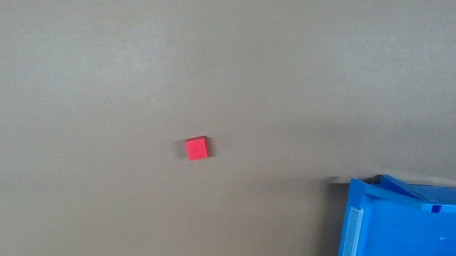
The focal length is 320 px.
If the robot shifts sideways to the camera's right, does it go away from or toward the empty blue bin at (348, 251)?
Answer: toward
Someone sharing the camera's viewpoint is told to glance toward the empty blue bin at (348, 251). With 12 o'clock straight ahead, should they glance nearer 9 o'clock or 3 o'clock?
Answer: 3 o'clock
